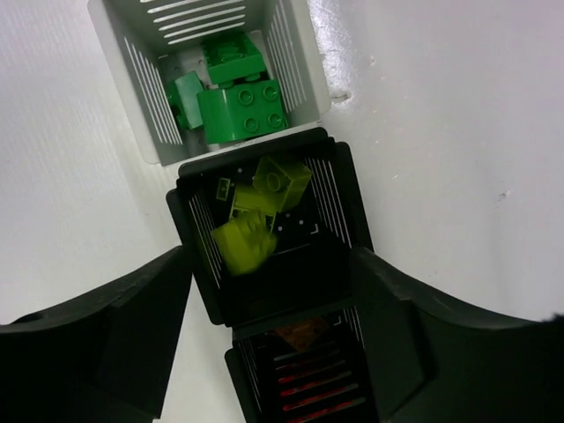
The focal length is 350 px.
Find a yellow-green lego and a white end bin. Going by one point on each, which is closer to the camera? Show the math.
Yellow-green lego: at (283, 178), depth ≈ 22.9 cm
White end bin: at (150, 37), depth ≈ 19.1 cm
Comparison: 19.1 < 22.9
Answer: white end bin
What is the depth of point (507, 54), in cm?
26.2
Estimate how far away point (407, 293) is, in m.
0.091
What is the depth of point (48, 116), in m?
0.232
